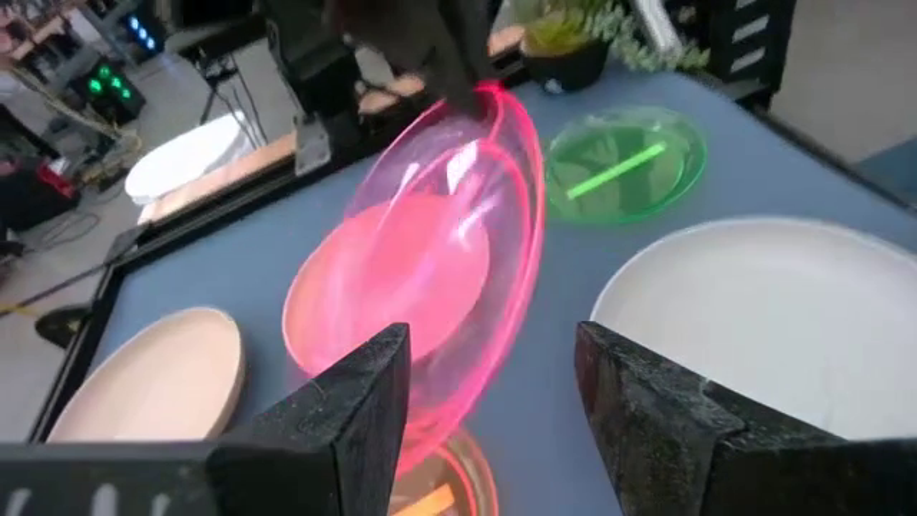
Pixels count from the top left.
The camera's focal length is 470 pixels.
In gripper-forward terms, how far away is the pink plate seen at [424, 263] from the tips? Reply in plain English.
Along the tool axis, the pink plate seen at [424, 263] sits beyond the tool tip by 3.1 in.
Right or left: which way to slide the gripper toward the pink plate seen at [424, 263]? Reply in plain English.
Relative to the gripper, the pink plate seen at [424, 263] is on the left.
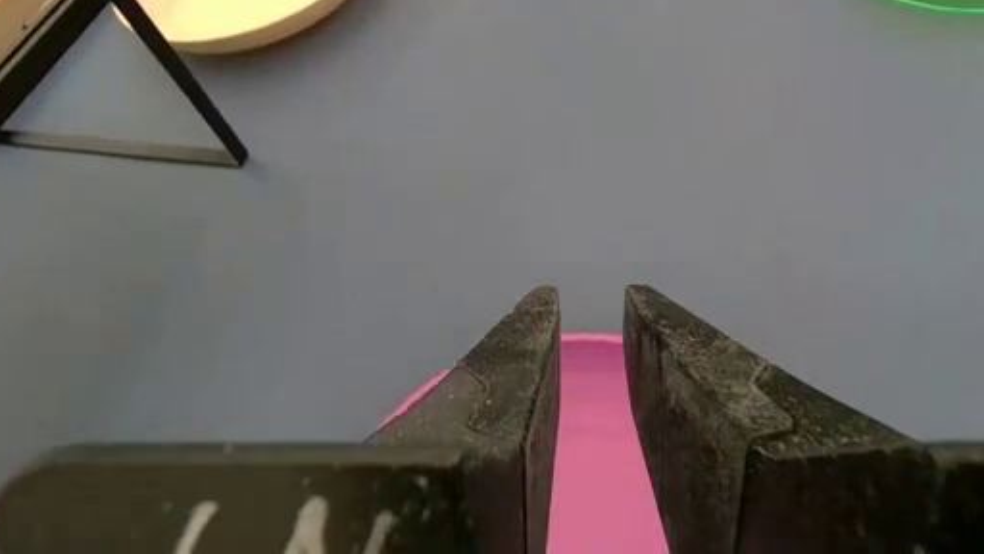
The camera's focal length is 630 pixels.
In gripper-forward terms, how far away is the pink plate seen at [604, 514] from the tips? Reply in plain English.
Along the tool axis, the pink plate seen at [604, 514] sits beyond the tool tip by 3.3 in.
Right or left: which way to slide the gripper toward the pink plate seen at [604, 514]? Reply in plain English.
Relative to the gripper, the pink plate seen at [604, 514] is on the right.
